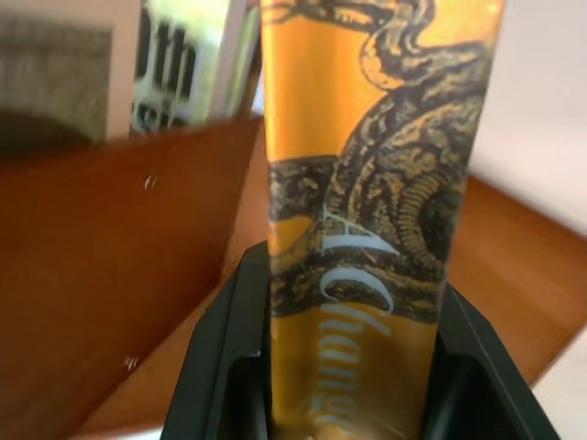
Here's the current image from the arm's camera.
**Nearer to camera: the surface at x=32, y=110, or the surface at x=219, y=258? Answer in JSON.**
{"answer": "surface at x=32, y=110"}

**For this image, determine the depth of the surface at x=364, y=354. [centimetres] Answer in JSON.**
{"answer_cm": 6.1}

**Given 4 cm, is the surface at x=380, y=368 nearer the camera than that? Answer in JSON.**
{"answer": false}

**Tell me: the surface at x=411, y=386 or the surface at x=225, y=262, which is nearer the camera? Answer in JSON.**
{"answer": "surface at x=411, y=386"}

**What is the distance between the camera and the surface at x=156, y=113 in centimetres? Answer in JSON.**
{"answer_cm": 24.6}

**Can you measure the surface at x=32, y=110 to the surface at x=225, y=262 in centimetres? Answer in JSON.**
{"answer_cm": 24.1}

